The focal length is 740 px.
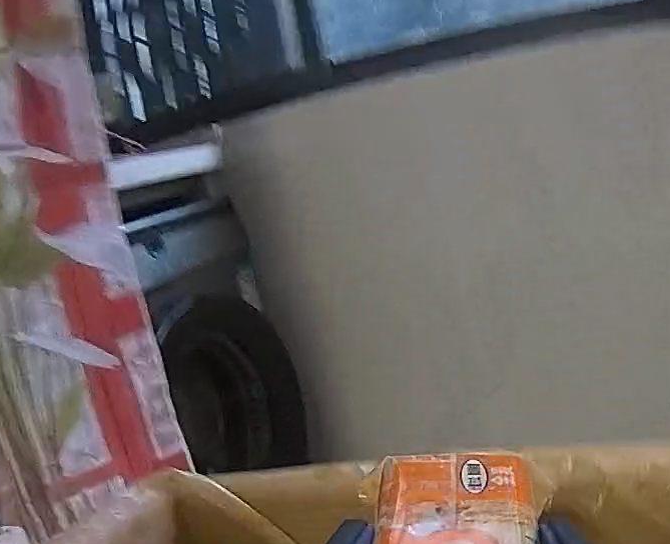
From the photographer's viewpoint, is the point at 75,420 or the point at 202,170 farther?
the point at 202,170

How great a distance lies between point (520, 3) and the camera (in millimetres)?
1380

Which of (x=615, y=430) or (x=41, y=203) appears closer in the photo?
(x=41, y=203)

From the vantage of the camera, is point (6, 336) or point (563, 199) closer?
point (6, 336)

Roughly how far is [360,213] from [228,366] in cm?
37.7

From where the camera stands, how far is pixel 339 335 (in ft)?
4.866

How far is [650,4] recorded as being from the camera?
1.259 metres

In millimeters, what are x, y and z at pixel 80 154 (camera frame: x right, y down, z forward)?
(-281, -132, 786)

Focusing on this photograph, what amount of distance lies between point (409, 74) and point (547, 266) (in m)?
0.436

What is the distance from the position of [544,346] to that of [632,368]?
0.168 metres

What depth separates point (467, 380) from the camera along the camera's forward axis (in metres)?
1.397

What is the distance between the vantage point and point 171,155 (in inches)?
54.00

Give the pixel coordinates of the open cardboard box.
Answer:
[658, 503]

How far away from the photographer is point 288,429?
141.4cm

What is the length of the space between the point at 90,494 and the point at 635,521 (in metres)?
0.626

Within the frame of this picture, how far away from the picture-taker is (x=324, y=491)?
323mm

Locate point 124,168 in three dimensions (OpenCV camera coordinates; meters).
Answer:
(-0.368, -0.184, 1.266)

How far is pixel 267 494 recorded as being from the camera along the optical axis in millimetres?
337
